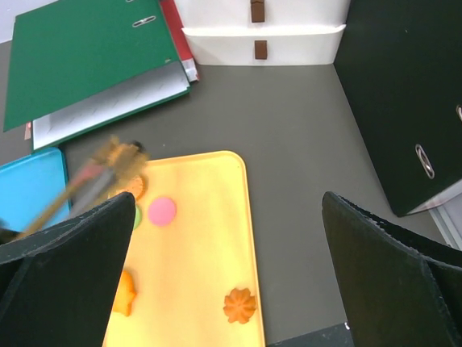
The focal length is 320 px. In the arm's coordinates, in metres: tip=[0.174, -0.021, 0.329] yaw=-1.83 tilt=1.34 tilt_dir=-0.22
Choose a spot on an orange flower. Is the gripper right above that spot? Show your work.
Orange flower: pixel (239, 308)
Where the gripper would land: (262, 274)
Offset right in the image ≈ -0.031 m
Offset up in the image ≈ -0.042 m
Image right, in the arm's axes = (cos(yaw), sin(yaw)) = (cos(-1.83), sin(-1.83)) = (-0.256, -0.967)
Image up, in the arm's axes = (-sin(yaw), cos(yaw)) = (0.967, -0.256)
Move = offset right × image right + offset up × image up = -0.031 × (-0.256, -0.967) + (-0.042) × (0.967, -0.256) = (-0.033, 0.041) m
Target = tip + move = (0.174, -0.021) + (-0.033, 0.041) = (0.141, 0.020) m
Length of the move = √((-0.033)² + 0.041²) = 0.053 m
Lined up (within 0.02 m)? 0.053 ≥ 0.02, so no
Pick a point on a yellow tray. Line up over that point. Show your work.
Yellow tray: pixel (188, 262)
Where the gripper would land: (262, 274)
Offset right in the image ≈ -0.106 m
Offset up in the image ≈ 0.017 m
Image right, in the arm's axes = (cos(yaw), sin(yaw)) = (cos(-1.83), sin(-1.83)) = (-0.256, -0.967)
Image up, in the arm's axes = (-sin(yaw), cos(yaw)) = (0.967, -0.256)
Move = offset right × image right + offset up × image up = -0.106 × (-0.256, -0.967) + 0.017 × (0.967, -0.256) = (0.044, 0.098) m
Target = tip + move = (0.174, -0.021) + (0.044, 0.098) = (0.218, 0.077) m
Length of the move = √(0.044² + 0.098²) = 0.107 m
Already lined up (within 0.02 m)? 0.107 ≥ 0.02, so no
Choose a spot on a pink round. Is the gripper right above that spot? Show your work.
Pink round: pixel (163, 207)
Where the gripper would land: (262, 274)
Offset right in the image ≈ -0.149 m
Offset up in the image ≈ 0.098 m
Image right, in the arm's axes = (cos(yaw), sin(yaw)) = (cos(-1.83), sin(-1.83)) = (-0.256, -0.967)
Image up, in the arm's axes = (-sin(yaw), cos(yaw)) = (0.967, -0.256)
Move = offset right × image right + offset up × image up = -0.149 × (-0.256, -0.967) + 0.098 × (0.967, -0.256) = (0.133, 0.119) m
Target = tip + move = (0.174, -0.021) + (0.133, 0.119) = (0.307, 0.098) m
Length of the move = √(0.133² + 0.119²) = 0.178 m
Lined up (within 0.02 m)? 0.178 ≥ 0.02, so no
